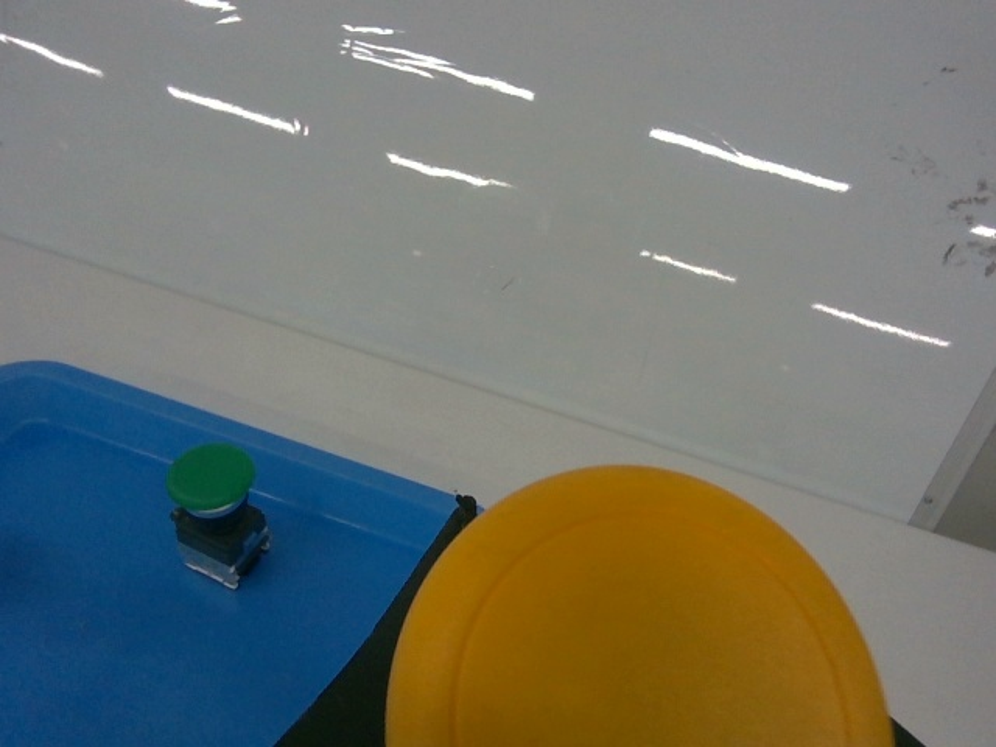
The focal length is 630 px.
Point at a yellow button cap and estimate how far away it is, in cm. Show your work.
Position in the image: (637, 624)
Edge pixels: (411, 606), (847, 606)
Size in the image = 847 − 411 = 436 px
Actual size ≈ 4.8 cm
Distance from the camera = focal length × actual size / size in the image = 630 × 4.8 / 436 = 6.9 cm
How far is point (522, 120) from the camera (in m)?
0.433
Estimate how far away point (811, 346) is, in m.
0.458
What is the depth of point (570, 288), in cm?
46.7
